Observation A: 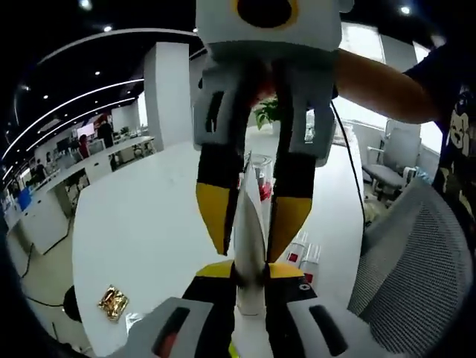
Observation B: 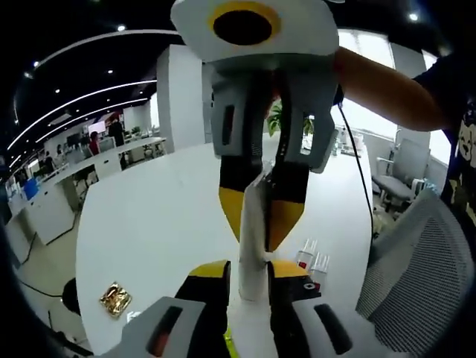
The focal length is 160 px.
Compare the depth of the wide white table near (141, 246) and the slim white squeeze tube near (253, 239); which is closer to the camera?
slim white squeeze tube

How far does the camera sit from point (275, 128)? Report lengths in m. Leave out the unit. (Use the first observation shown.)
1.127

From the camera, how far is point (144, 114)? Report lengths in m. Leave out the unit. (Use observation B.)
4.497

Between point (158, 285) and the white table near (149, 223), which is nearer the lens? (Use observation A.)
point (158, 285)

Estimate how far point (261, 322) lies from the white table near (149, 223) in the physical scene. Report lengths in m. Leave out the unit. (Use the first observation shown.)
0.335

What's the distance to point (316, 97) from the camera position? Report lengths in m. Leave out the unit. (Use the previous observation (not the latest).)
0.073

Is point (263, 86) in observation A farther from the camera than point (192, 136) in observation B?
No.

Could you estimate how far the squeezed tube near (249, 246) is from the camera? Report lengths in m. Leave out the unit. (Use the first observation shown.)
0.088

